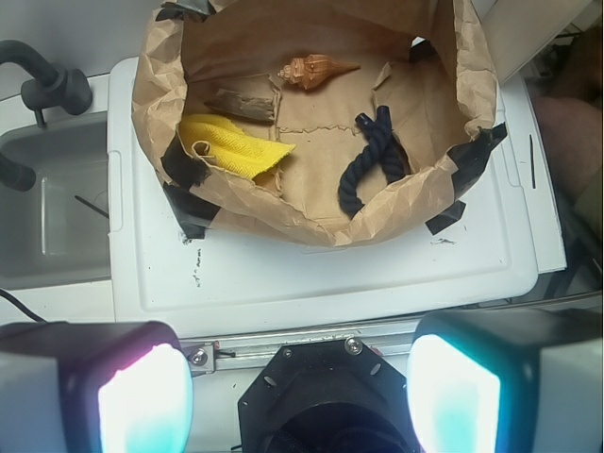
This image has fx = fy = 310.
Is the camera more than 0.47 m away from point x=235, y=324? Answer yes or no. no
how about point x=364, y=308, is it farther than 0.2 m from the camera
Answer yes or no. yes
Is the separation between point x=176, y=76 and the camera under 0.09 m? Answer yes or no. no
